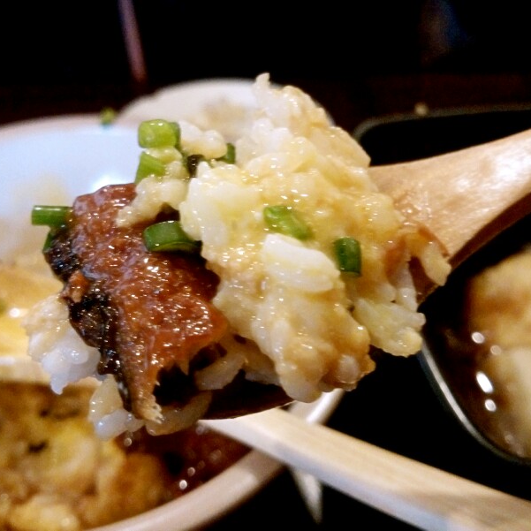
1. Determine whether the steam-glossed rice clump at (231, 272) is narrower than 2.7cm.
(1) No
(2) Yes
(1) No
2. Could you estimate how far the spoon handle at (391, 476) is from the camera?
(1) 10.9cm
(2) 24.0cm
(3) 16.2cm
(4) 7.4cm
(3) 16.2cm
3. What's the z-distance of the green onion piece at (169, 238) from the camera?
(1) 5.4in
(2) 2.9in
(1) 5.4in
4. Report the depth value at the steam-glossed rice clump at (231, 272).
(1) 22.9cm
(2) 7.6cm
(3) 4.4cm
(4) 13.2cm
(4) 13.2cm
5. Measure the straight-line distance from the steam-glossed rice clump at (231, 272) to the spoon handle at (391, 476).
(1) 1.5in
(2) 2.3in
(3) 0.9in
(2) 2.3in
